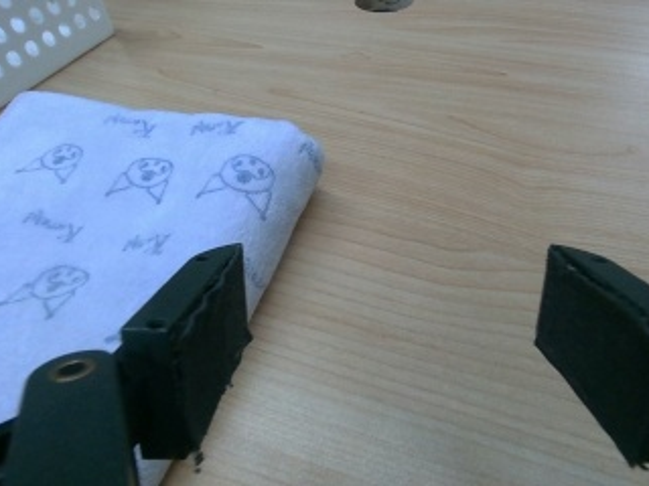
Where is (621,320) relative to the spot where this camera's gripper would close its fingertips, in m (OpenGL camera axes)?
(0.032, -0.006, 0.043)

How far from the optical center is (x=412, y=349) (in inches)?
6.26

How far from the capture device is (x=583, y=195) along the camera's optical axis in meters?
0.199

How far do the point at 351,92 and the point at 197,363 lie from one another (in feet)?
0.773

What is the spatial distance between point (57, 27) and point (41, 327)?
0.262m

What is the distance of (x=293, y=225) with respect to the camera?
0.184m

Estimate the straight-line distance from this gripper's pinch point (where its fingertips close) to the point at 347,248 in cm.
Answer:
8.2

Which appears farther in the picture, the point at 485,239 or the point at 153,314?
the point at 485,239

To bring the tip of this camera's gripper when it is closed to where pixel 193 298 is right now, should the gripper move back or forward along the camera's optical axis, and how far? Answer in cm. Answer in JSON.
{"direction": "back", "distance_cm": 3.6}

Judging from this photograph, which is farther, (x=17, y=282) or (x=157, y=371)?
(x=17, y=282)

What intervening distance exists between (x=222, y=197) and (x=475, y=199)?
0.380 feet

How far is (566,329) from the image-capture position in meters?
0.084

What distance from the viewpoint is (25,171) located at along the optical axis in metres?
0.210

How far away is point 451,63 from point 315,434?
0.818ft

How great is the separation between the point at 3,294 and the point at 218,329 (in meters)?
0.125

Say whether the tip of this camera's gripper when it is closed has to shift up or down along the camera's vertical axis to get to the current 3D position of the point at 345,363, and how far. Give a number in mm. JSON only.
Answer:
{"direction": "down", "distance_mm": 37}

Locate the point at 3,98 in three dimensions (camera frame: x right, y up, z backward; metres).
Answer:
(-0.208, 0.094, -0.299)

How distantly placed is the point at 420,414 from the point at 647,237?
0.128 meters

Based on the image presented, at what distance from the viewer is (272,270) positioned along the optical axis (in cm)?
17.4

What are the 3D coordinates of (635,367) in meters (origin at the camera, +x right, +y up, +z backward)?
(0.049, -0.020, -0.066)

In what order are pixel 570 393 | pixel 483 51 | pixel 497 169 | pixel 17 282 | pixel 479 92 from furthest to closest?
pixel 483 51 > pixel 479 92 > pixel 497 169 > pixel 17 282 > pixel 570 393

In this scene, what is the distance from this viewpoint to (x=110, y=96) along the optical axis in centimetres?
30.1

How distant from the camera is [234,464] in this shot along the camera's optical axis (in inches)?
5.52

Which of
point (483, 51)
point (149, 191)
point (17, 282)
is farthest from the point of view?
point (483, 51)

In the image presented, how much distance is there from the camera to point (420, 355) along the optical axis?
15.7cm

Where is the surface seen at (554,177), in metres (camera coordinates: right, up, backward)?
(0.114, 0.033, -0.209)

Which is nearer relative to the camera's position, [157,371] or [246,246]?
[157,371]
